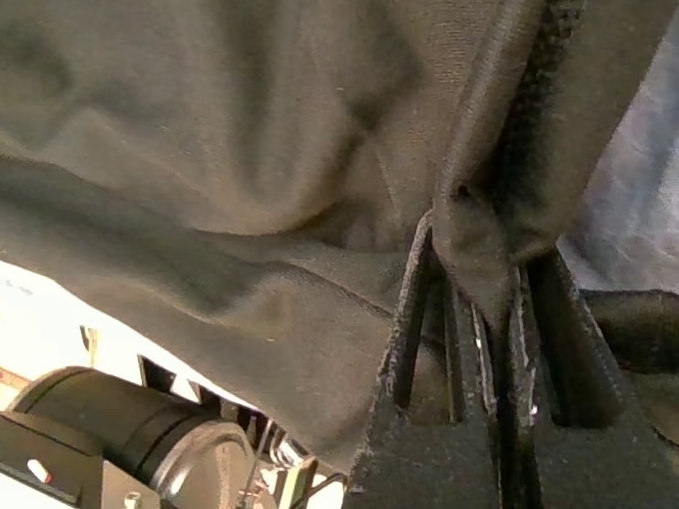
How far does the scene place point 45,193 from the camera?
203 millimetres

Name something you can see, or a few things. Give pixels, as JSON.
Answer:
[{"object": "garment", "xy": [185, 110]}]

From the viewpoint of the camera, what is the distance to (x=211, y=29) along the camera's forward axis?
134mm

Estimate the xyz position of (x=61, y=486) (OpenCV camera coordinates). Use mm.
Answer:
(-174, 147, 442)

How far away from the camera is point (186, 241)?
18.2cm

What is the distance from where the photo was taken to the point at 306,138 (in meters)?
0.14

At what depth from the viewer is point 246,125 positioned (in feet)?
0.47

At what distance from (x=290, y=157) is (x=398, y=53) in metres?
0.04

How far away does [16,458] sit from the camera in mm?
461

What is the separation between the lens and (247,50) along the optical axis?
136mm

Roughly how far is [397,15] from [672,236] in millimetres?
65

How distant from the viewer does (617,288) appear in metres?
0.12

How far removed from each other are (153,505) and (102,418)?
11.5 centimetres

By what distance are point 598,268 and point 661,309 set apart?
1.6 centimetres

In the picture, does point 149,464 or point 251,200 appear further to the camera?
point 149,464

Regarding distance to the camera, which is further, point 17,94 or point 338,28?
point 17,94

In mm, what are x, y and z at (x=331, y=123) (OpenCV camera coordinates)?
(-2, -26, 129)
